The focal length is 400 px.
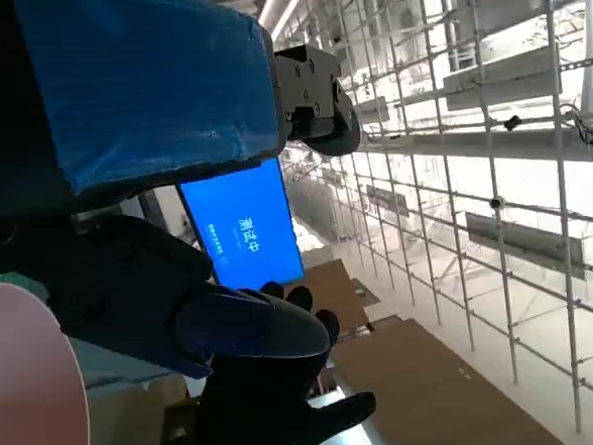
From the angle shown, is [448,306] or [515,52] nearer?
[515,52]

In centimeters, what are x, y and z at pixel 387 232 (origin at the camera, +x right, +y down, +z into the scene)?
(114.8, 12.8, 502.2)

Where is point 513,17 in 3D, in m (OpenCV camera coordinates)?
(1.402, -1.322, 2.589)

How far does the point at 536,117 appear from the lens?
2639 millimetres

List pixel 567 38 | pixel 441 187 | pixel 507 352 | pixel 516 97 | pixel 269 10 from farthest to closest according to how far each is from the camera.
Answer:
pixel 269 10 > pixel 441 187 > pixel 507 352 > pixel 516 97 > pixel 567 38

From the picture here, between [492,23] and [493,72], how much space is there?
31.9 cm

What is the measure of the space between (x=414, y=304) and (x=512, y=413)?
1.851 metres

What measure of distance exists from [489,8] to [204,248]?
2.635 metres

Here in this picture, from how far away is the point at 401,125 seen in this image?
411.0 cm

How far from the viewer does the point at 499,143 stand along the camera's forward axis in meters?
2.966

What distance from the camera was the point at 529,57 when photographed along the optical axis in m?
2.566

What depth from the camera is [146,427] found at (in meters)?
2.551

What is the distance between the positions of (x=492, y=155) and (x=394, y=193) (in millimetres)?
1537

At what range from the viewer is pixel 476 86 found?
3.054 meters

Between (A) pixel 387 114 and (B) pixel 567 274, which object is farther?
(A) pixel 387 114

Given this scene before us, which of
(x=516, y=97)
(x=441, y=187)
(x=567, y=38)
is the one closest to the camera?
(x=567, y=38)

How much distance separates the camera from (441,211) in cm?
400.3

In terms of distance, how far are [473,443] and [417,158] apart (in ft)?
8.791

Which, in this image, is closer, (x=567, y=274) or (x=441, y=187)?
(x=567, y=274)

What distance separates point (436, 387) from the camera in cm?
299.4

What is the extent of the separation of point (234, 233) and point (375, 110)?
11.606ft

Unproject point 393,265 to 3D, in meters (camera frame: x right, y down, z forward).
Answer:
(1.214, 0.543, 4.969)

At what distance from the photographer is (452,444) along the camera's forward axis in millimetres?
2528
